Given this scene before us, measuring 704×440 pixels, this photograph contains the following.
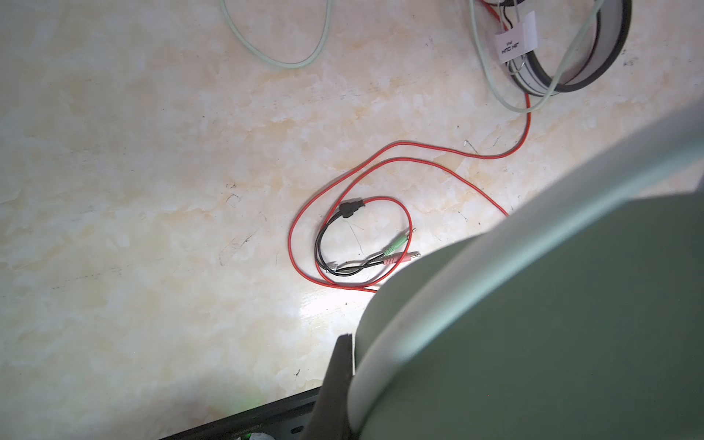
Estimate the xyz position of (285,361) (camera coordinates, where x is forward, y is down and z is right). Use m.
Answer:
(0.292, 0.169, -0.083)

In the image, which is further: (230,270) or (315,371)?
(315,371)

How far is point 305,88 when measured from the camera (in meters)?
0.281

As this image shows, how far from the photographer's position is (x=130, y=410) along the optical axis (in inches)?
10.62

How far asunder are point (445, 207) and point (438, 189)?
0.023 meters

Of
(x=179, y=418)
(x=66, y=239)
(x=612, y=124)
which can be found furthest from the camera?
(x=612, y=124)

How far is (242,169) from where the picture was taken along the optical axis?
27.5 cm

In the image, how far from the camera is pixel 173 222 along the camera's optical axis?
26.7 centimetres

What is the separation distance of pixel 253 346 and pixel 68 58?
337 millimetres

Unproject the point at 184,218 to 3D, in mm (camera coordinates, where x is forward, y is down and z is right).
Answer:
(268, 10, -187)

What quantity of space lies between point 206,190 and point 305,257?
0.423 feet

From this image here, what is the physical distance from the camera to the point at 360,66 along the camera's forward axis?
289 millimetres

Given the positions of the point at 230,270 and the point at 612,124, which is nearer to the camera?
the point at 230,270

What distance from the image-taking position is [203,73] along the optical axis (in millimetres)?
264

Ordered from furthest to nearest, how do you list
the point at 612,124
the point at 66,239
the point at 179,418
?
the point at 612,124, the point at 179,418, the point at 66,239

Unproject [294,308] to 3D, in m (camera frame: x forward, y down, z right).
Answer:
(0.291, 0.110, -0.072)

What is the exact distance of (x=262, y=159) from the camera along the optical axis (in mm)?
277

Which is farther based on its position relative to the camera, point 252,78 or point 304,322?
point 304,322

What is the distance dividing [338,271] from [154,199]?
21.2 centimetres

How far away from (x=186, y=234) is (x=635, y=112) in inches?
24.01

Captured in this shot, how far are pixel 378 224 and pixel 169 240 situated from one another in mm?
234

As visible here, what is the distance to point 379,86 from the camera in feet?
0.962

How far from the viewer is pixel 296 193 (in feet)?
0.934
